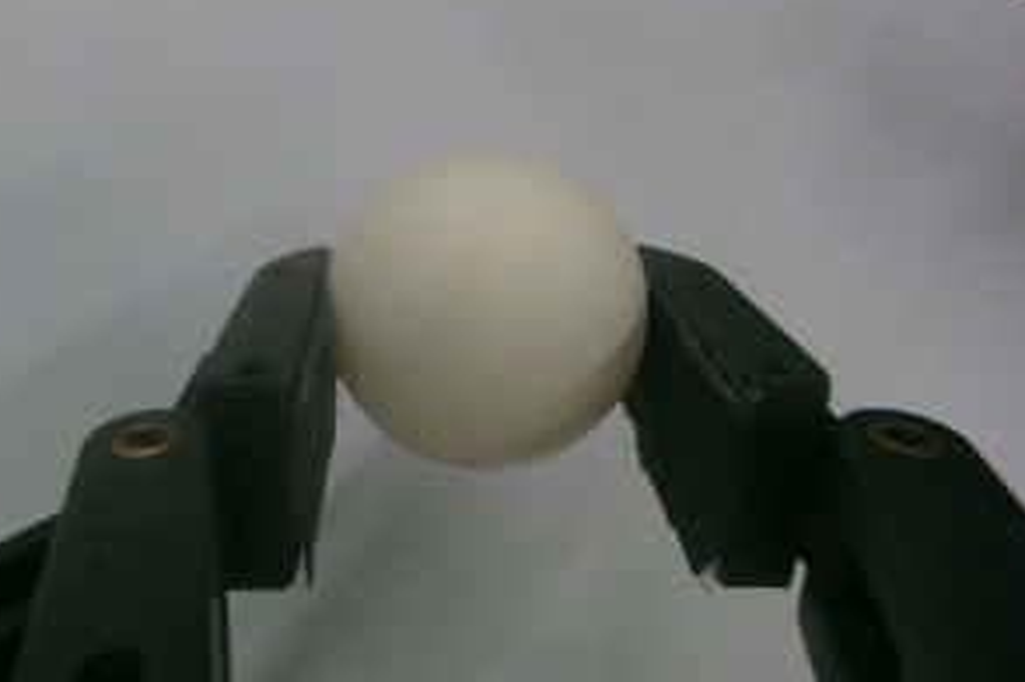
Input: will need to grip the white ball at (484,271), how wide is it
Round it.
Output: 3 cm.
